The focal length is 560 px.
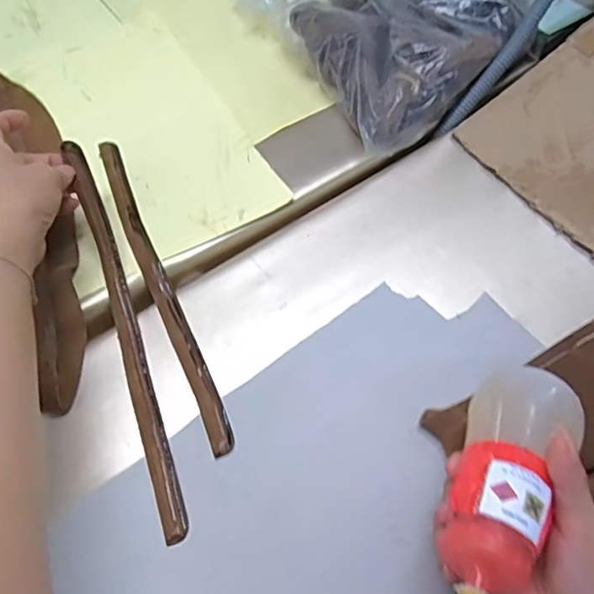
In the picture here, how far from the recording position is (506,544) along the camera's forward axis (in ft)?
0.93

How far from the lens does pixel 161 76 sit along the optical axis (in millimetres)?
594

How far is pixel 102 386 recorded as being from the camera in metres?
0.44

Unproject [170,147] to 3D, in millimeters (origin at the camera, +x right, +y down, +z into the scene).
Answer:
(-122, -144, 545)

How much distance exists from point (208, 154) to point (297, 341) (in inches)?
8.33

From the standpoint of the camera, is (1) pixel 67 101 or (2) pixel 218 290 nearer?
(2) pixel 218 290

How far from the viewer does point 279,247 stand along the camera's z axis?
49.8 centimetres

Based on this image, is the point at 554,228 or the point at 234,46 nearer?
the point at 554,228

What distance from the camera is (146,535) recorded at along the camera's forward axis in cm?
37.7

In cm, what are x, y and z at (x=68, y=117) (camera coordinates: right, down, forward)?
(-22.9, -18.0, 56.4)

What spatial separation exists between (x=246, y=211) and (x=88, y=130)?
187 mm

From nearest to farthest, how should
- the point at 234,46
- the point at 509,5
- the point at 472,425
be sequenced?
the point at 472,425, the point at 509,5, the point at 234,46

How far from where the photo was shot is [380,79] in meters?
0.54

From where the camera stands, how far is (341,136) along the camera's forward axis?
55.8 centimetres

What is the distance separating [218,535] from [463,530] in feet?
0.56

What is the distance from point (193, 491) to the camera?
39.6cm

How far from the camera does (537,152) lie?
1.759ft

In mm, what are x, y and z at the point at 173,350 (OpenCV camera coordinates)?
(-99, 43, 450)

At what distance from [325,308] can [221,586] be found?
0.22 m

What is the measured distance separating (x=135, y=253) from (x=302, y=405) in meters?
0.19

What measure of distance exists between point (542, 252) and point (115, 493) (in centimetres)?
40.0

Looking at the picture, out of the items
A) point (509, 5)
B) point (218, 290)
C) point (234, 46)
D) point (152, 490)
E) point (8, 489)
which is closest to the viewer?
point (8, 489)

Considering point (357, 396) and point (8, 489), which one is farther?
point (357, 396)
